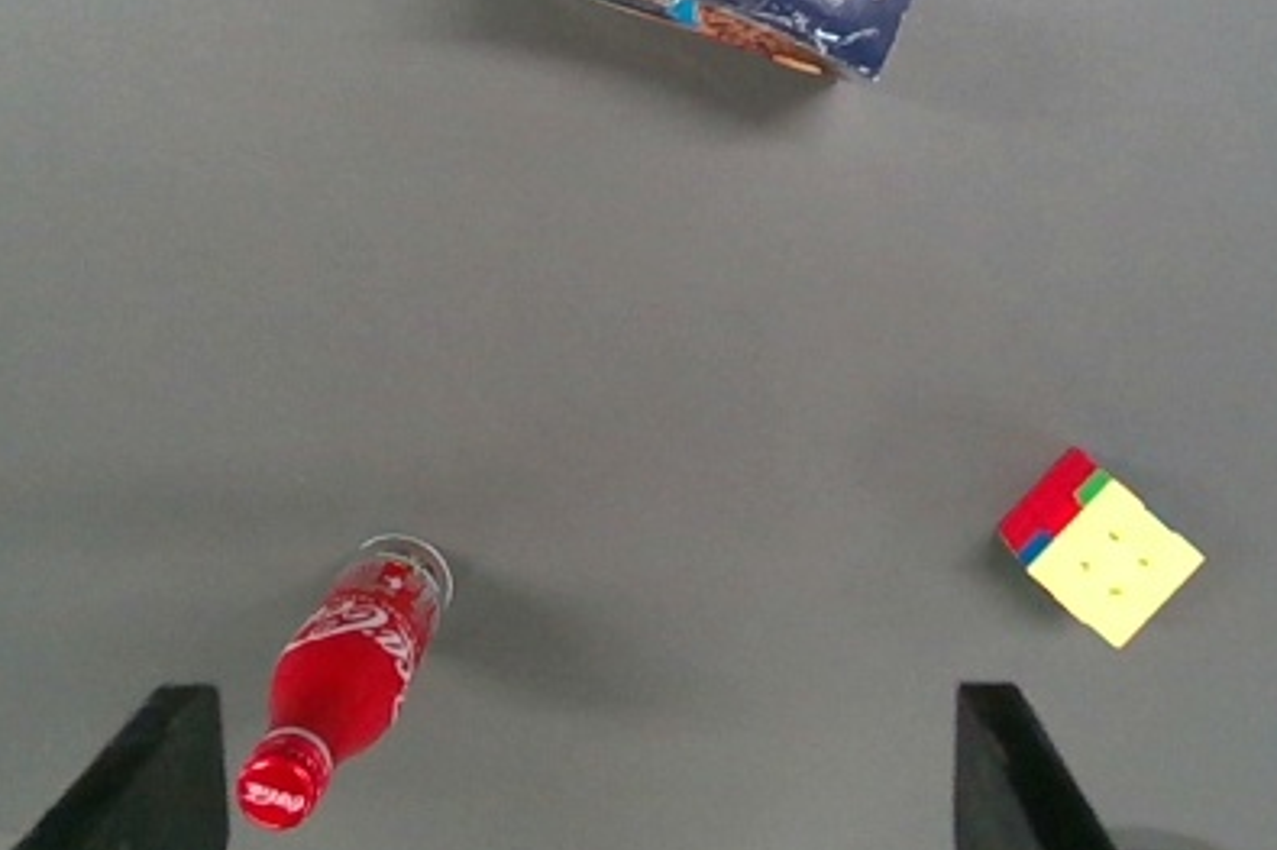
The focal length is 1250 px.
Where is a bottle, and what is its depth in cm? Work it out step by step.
Position in the image: (341, 680)
Edges: (287, 647), (392, 716)
Apparent size = √((392 - 287)² + (716 - 647)²) = 126 px
Physical size ≈ 5.1 cm
Distance from the camera = focal length · physical size / apparent size = 1250 · 5.1 / 126 = 50.6 cm
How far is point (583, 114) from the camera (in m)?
0.576
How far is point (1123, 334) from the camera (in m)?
0.590
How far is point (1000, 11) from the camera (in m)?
0.571
